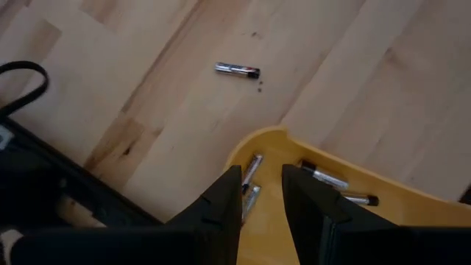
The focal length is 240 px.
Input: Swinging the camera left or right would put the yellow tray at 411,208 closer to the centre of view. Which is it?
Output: Right
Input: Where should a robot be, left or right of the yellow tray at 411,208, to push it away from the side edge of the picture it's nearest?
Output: Right
